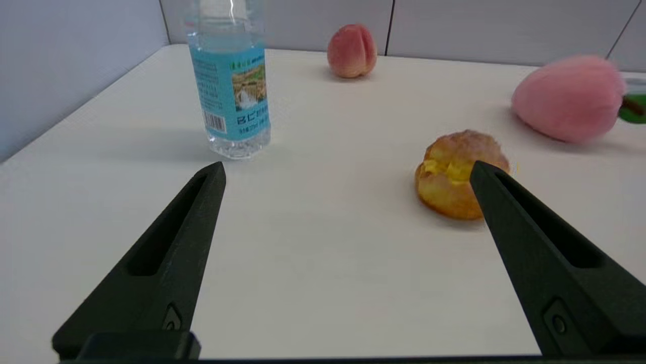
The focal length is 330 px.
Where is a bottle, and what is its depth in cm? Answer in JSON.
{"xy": [231, 96], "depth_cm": 28.9}
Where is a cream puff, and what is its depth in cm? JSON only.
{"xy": [454, 177], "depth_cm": 26.7}
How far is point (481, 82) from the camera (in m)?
0.529
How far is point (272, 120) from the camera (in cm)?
39.9
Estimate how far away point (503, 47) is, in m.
0.594
